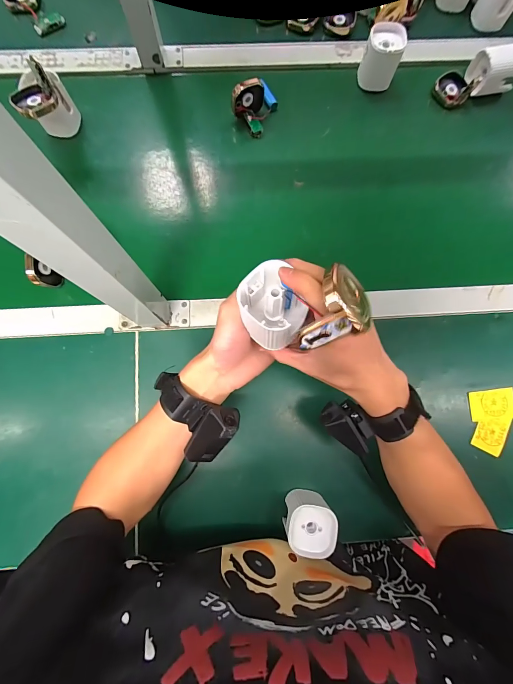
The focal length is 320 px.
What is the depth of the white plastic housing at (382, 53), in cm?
51.4
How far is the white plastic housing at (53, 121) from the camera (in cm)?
47.4
